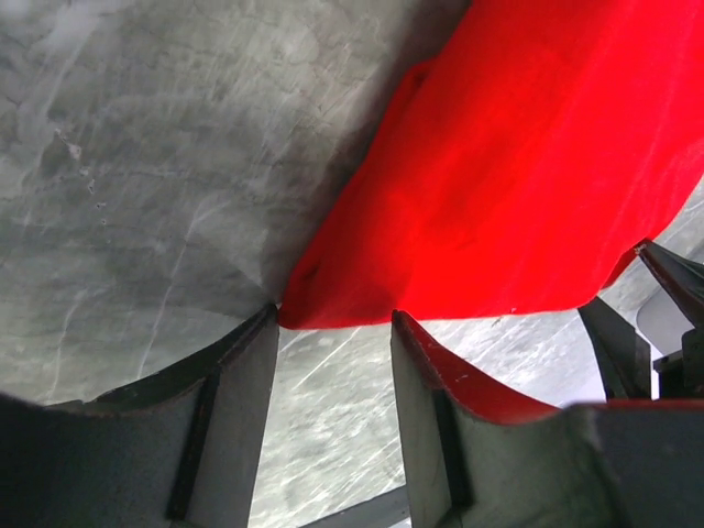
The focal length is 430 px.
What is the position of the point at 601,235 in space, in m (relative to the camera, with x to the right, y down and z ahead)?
(0.118, -0.015, 0.201)

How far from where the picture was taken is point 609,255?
0.751 ft

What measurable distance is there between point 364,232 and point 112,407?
3.14 inches

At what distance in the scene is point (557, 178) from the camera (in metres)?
0.15

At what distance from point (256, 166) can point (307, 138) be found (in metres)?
0.01

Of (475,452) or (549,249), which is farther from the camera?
(549,249)

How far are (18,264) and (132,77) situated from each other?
48 millimetres

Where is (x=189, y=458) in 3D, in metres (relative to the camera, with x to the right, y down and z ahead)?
(-0.027, 0.032, 0.071)

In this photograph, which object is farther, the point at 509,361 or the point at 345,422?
the point at 509,361

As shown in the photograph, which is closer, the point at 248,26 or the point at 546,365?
the point at 248,26

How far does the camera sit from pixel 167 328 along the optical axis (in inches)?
5.09

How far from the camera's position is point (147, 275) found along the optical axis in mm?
113

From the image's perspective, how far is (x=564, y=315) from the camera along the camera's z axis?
370 millimetres

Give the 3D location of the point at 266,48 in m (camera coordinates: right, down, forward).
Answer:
(-0.018, -0.047, 0.091)

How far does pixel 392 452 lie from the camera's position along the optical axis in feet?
1.17

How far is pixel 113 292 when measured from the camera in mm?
110

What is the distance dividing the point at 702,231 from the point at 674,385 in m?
0.25

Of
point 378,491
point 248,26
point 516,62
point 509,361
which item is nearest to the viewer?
point 248,26

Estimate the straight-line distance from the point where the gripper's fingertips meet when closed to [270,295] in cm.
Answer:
2.3

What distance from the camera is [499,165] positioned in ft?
0.42

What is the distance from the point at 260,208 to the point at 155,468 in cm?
7.4

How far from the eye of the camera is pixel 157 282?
11.6 cm

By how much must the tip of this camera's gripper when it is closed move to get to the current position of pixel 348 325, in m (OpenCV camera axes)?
(0.005, 0.003, 0.007)

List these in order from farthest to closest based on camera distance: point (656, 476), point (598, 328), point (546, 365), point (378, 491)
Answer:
1. point (546, 365)
2. point (378, 491)
3. point (598, 328)
4. point (656, 476)

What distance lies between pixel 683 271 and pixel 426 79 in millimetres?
248

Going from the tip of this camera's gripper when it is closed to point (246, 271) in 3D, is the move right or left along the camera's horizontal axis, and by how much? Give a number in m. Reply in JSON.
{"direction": "left", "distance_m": 0.026}

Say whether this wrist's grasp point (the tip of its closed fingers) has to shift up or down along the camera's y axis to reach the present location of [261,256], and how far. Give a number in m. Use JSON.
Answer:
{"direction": "up", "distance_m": 0.021}
